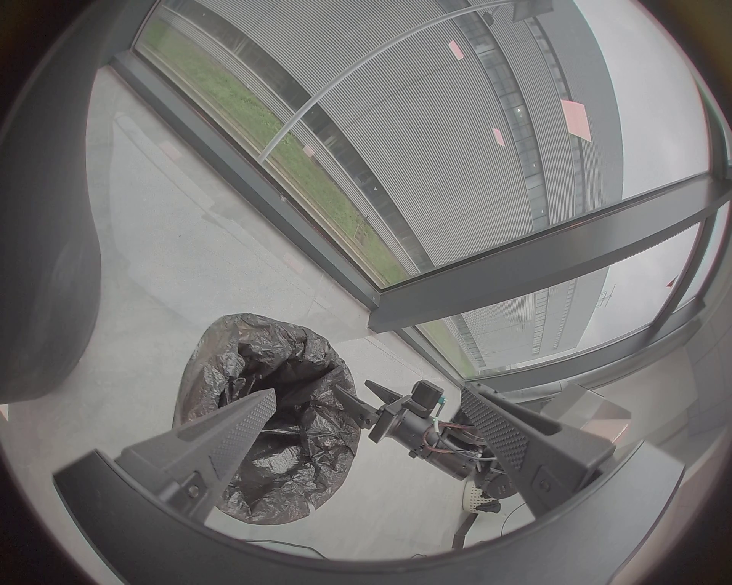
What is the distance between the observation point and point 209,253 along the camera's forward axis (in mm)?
365

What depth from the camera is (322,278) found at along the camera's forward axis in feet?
2.111

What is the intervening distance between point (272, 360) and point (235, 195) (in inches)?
19.20

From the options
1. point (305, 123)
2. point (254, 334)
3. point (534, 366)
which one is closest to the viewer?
point (254, 334)

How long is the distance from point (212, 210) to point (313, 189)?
0.285 m

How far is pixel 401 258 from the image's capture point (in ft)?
2.278

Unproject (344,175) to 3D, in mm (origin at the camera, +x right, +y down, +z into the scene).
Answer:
(-57, -323, 489)

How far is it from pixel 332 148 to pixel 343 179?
90 mm

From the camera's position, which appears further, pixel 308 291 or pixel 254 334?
pixel 308 291

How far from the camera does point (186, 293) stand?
12.17 inches

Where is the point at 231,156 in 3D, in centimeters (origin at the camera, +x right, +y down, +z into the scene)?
(-36.6, -37.5, 40.7)

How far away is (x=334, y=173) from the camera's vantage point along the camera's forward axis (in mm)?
487

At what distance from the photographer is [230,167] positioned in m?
0.402

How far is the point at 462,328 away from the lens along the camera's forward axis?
99.5 centimetres

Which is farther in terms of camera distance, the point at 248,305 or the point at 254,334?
the point at 248,305

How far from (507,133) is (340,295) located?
687 mm

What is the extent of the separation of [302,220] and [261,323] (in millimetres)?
459

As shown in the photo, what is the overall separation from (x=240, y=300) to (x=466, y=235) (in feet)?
2.183

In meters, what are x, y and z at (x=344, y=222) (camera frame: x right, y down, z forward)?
(-0.068, -0.227, 0.608)

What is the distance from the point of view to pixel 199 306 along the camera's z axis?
325mm

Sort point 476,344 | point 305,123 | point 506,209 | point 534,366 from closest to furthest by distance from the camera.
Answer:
point 305,123, point 506,209, point 476,344, point 534,366

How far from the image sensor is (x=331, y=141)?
421mm

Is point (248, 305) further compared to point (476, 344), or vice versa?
point (476, 344)
